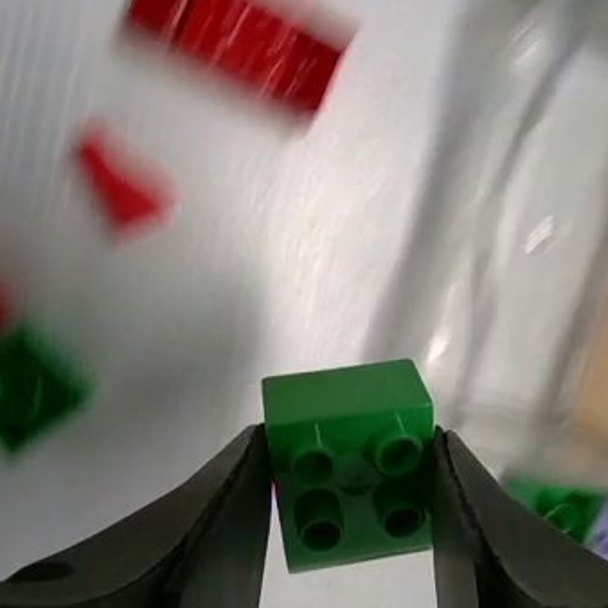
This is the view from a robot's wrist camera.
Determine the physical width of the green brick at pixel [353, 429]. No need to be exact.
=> 3 centimetres.
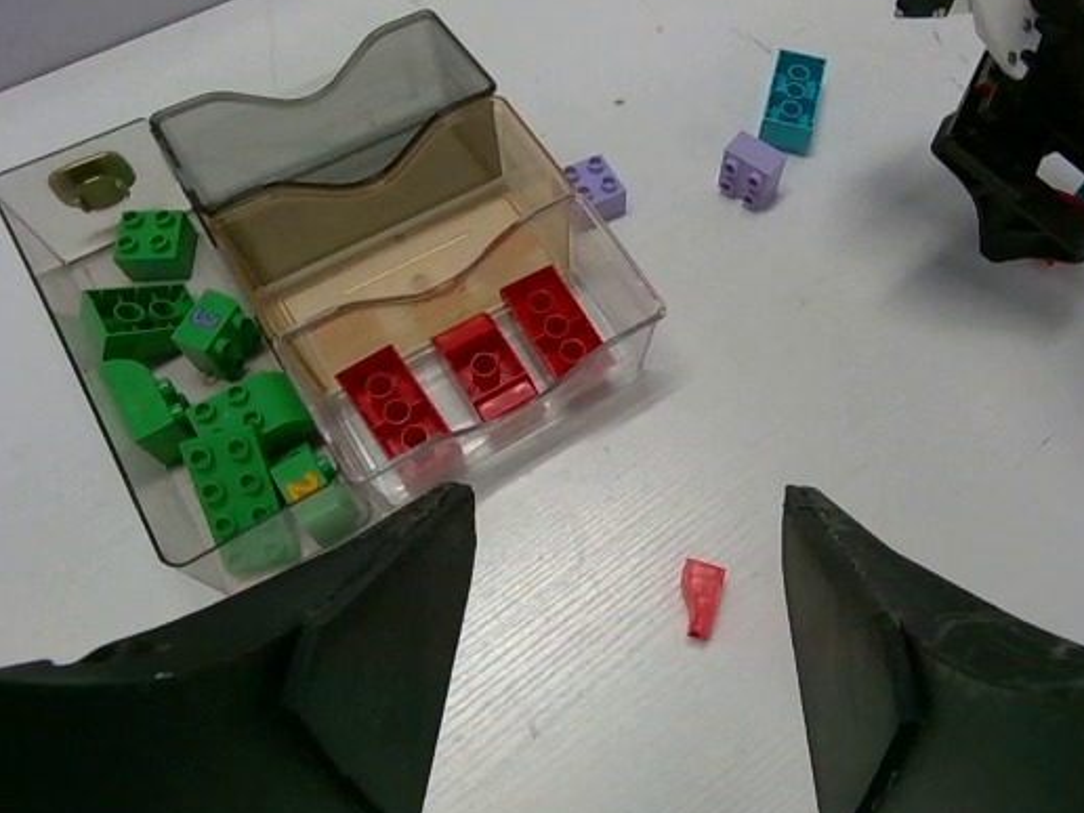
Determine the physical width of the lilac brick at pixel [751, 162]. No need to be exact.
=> 4 centimetres.
